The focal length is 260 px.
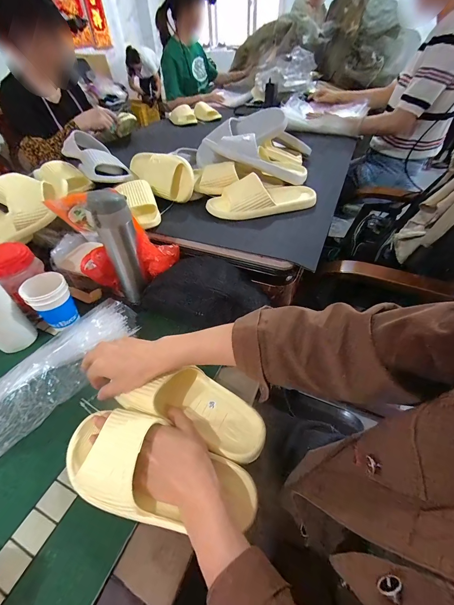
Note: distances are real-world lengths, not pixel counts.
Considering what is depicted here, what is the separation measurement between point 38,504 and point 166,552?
167mm

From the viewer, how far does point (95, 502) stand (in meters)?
0.30

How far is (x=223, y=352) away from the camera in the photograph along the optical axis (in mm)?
357

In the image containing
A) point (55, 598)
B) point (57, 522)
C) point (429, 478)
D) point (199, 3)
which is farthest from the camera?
point (199, 3)

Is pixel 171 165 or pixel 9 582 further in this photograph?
pixel 171 165

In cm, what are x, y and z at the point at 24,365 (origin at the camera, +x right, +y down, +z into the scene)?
(-33.7, 10.5, 43.9)

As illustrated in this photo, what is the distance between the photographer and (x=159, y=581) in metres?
0.28

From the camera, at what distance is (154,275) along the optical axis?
1.839 ft

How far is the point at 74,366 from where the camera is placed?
1.494 feet

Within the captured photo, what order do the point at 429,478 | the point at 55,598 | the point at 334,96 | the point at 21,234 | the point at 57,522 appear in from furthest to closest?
the point at 334,96 > the point at 21,234 > the point at 57,522 > the point at 55,598 > the point at 429,478

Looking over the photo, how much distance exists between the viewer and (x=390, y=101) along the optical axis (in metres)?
1.10

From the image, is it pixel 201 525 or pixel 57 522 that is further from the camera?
pixel 57 522

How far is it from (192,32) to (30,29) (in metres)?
1.19

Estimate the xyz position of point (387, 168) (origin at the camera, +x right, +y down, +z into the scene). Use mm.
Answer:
(720, -604, 1185)

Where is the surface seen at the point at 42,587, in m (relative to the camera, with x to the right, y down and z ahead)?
(-0.190, 0.294, 0.272)

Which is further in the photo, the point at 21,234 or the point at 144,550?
the point at 21,234

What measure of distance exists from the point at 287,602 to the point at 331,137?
1375mm

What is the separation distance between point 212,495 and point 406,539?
0.17 m

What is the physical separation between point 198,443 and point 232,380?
0.12m

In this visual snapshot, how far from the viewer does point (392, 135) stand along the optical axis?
1.10 m

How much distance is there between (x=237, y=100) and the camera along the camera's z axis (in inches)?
63.88

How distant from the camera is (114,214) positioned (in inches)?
17.68

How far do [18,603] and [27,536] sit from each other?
5.6 cm
